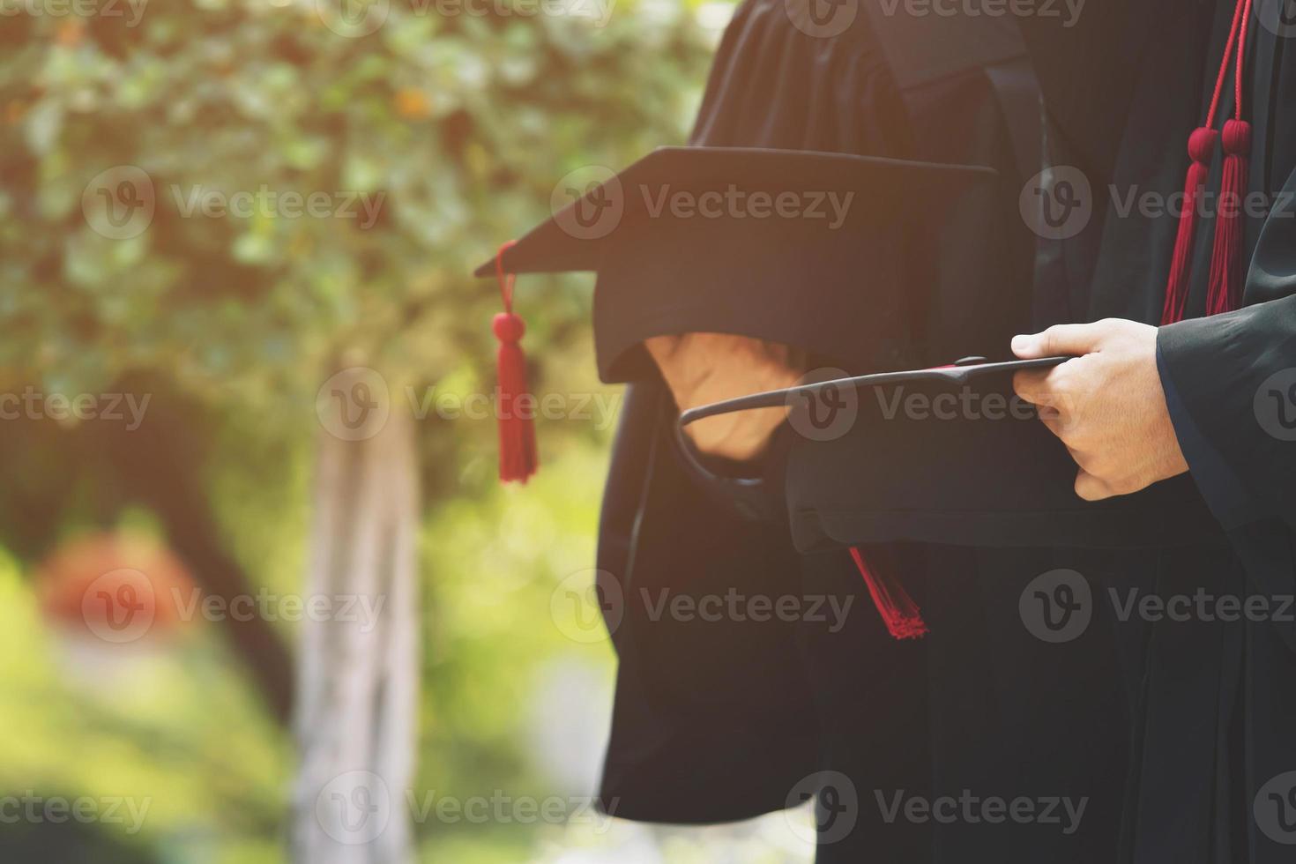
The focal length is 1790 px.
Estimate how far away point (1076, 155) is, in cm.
110.1
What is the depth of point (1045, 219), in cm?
109.7
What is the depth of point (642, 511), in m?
1.30
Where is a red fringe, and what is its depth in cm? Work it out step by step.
Position in the image: (1230, 221)
Endpoints: (1222, 309), (1238, 121)
Size in pixels = sqrt((1238 - 1222)**2 + (309 - 121)**2) = 189 px
Actual size ~ 10.5 cm
Depth = focal length * actual size / size in pixels = 1790 * 10.5 / 189 = 99.4 cm
